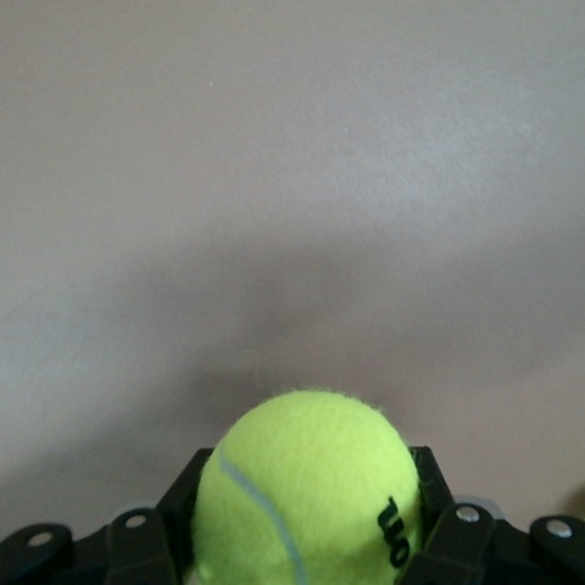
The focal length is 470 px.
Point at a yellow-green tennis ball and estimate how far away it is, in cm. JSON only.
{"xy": [308, 500], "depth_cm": 11.5}
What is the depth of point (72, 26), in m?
0.23
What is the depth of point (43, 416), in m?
0.26
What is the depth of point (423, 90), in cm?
23.3
